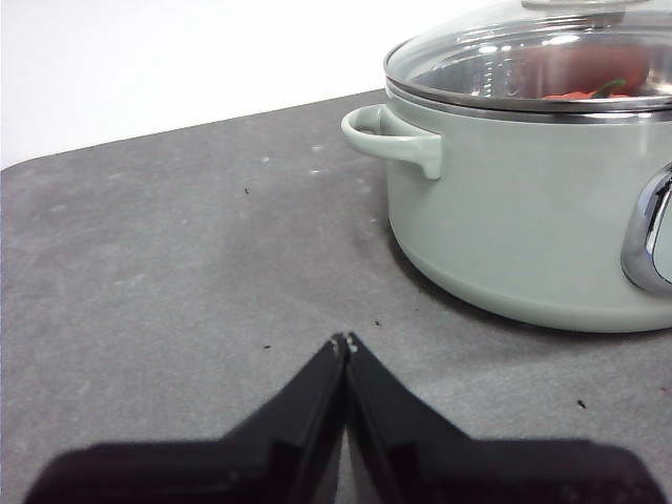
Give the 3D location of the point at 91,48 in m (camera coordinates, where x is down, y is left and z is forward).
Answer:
(-0.279, 0.343, 0.654)

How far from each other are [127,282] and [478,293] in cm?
28.0

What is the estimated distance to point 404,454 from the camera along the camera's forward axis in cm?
6.3

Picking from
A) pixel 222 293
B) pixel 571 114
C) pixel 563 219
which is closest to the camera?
pixel 571 114

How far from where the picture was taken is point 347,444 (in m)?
0.236

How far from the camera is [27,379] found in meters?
0.311

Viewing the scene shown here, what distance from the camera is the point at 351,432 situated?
4.33 inches

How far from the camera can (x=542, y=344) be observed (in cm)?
27.7

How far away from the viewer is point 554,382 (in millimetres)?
254

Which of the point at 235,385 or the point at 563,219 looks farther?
the point at 235,385

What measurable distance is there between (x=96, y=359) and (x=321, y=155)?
342mm

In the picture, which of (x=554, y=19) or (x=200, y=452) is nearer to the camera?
(x=200, y=452)

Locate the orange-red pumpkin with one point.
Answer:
(574, 96)

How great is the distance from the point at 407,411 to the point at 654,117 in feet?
0.585

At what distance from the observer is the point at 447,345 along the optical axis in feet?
0.943

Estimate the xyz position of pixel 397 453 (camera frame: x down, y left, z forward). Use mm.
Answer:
(28, -8, 67)

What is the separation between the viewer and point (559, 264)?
0.781 ft

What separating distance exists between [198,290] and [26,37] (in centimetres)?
50.5
